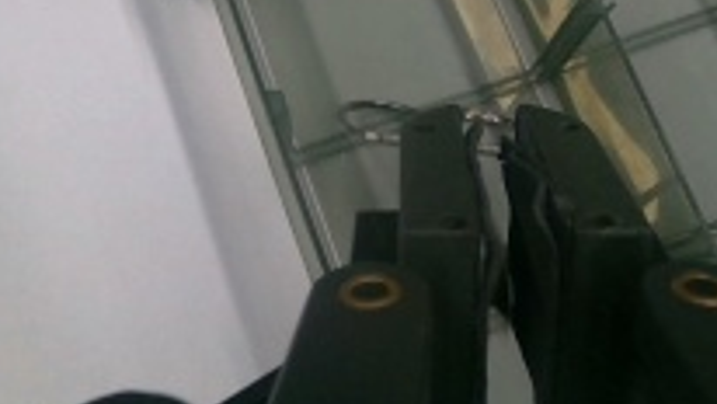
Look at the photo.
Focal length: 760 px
- What's the depth to pixel column 405, row 85 in cm? Round it. Just the number.
= 17
- what is distance of pixel column 269, row 172 to the camera
Measure in cm. Round it. Just the number.
= 17
- How far is pixel column 405, row 85 from pixel column 269, row 172 in cm? Round it. Just the number.
= 4
- Distance of pixel column 290, row 57 relative to pixel column 259, row 336 in cm? Round it. Just the number.
= 6
- What's the distance to pixel column 290, row 57 from the camera position in cm? Round it. Just the number.
= 17
